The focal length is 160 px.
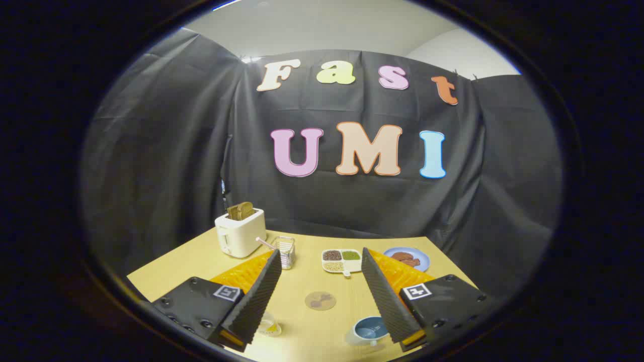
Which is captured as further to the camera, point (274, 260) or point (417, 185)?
point (417, 185)

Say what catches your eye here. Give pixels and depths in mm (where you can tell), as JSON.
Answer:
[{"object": "round brown coaster", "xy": [320, 300], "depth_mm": 346}, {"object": "straw", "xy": [264, 243], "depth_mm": 443}, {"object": "blue cup", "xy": [371, 329]}, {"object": "white toaster", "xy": [240, 232], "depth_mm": 472}, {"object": "wooden table", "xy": [166, 274]}, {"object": "small clear bottle", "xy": [270, 327]}]

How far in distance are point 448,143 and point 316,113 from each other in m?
0.807

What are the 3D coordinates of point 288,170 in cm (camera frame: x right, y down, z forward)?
(-20.4, -10.7, 86.5)

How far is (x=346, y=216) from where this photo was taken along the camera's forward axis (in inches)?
34.47

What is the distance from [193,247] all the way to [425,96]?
1.512m

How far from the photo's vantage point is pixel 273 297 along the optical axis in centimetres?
34.1

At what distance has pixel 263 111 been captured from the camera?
0.830 meters

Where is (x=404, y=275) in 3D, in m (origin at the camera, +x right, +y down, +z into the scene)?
(0.054, 0.070, 0.089)

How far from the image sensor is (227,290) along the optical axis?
0.199 ft

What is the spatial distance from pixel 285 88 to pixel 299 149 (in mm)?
469

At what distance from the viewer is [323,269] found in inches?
19.54

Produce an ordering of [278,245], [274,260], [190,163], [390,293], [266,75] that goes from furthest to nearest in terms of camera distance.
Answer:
[266,75]
[190,163]
[278,245]
[274,260]
[390,293]

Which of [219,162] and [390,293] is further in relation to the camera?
[219,162]

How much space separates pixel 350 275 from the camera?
1.474ft

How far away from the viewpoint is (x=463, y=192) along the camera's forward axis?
78.5 cm

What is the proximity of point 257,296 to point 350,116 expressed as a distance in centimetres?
89.6

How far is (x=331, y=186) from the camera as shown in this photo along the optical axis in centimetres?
86.1
